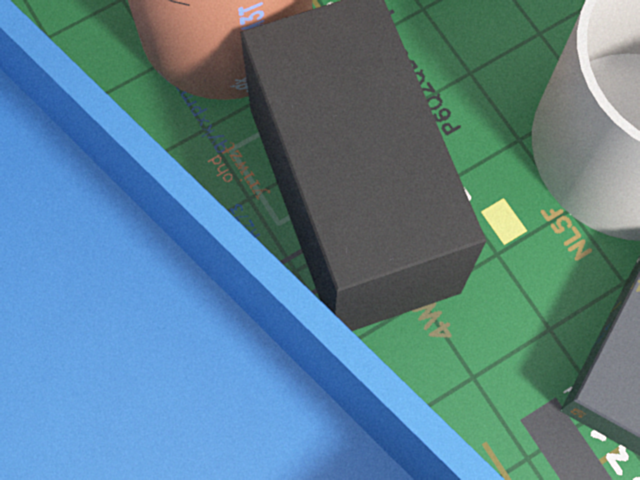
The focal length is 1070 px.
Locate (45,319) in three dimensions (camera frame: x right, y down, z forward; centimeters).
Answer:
(-10.2, 3.0, 39.8)

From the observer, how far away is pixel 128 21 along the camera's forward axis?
44.1 centimetres

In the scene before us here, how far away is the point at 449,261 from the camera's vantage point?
352mm

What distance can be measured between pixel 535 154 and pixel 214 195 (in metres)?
0.127

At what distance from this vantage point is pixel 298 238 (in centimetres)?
40.6

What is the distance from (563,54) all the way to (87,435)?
0.714 feet

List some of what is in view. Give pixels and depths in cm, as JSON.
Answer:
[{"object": "box", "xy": [360, 162], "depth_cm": 35.2}]

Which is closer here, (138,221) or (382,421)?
(382,421)

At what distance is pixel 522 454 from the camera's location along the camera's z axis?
1.266 ft

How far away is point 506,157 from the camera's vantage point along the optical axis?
423 millimetres

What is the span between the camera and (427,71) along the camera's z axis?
43.5 centimetres

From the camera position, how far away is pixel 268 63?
1.191 ft

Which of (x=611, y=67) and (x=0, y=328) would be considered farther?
(x=611, y=67)

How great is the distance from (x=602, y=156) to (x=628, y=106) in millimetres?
71

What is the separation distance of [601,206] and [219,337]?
0.489 feet

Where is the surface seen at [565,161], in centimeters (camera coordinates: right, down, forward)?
(9.0, -2.9, 39.0)

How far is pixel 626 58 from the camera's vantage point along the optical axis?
43.2 cm

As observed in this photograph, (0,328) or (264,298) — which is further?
(0,328)
